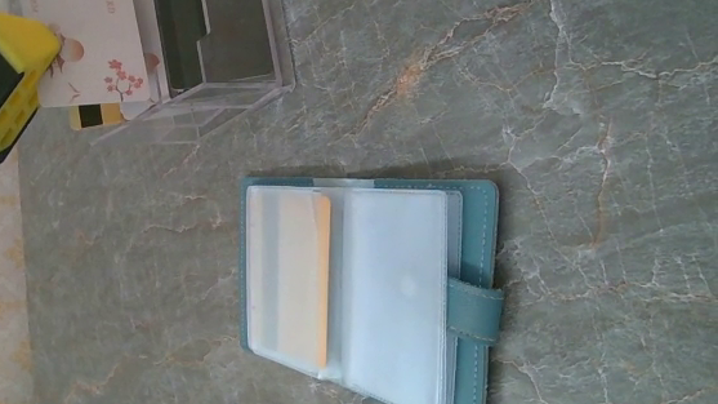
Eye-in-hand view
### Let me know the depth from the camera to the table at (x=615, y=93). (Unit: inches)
6.5 in.

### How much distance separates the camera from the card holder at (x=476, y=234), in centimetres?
19.3 cm.

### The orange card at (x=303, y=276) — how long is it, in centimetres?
9.3 cm.

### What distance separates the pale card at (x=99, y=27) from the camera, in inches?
10.3 in.

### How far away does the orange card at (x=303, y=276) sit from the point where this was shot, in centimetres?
25.6 cm.

